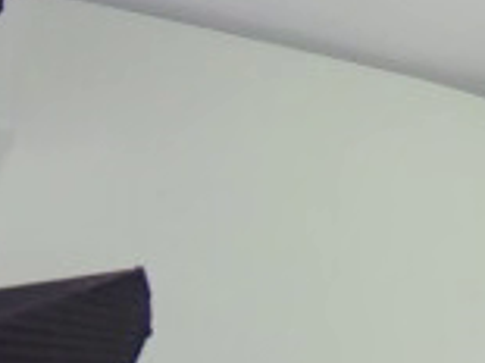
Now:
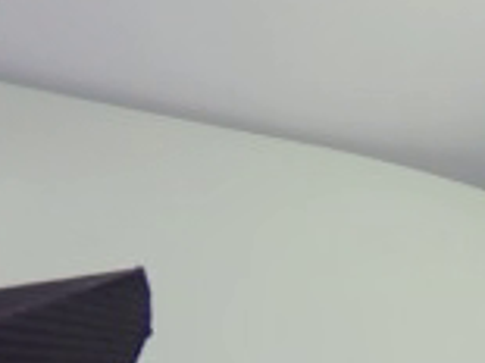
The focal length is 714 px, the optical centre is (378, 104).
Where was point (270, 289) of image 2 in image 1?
[360, 275]
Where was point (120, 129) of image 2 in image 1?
[213, 64]
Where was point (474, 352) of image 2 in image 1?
out of view
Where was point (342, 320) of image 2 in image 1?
[431, 316]
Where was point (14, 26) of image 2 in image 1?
out of view
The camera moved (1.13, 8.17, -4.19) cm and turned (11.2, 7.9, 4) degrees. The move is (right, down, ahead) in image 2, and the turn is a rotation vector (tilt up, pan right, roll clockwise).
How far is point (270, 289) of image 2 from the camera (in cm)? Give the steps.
Match in image 1: (360, 275)
Lens distortion: too large to triangulate
Depth by eye ≈ 48.6 cm
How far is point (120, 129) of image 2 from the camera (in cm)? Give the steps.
Match in image 1: (213, 64)
Lens distortion: too large to triangulate
Depth by eye ≈ 69.8 cm
